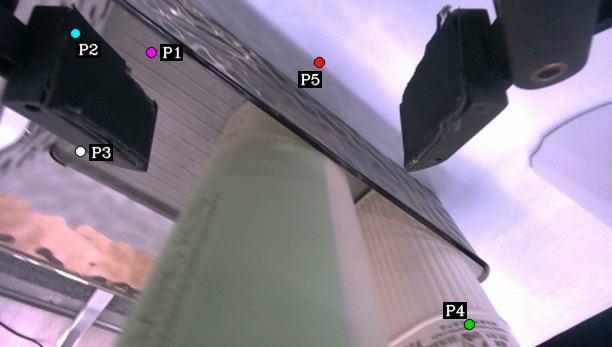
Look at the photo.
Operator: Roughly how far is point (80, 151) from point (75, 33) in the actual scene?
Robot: about 186 millimeters
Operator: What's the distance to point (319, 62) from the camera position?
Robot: about 195 millimeters
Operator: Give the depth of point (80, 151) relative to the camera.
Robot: about 219 millimeters
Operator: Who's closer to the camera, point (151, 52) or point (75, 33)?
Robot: point (75, 33)
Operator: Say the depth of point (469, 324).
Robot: about 134 millimeters
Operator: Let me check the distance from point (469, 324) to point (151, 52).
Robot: about 220 millimeters
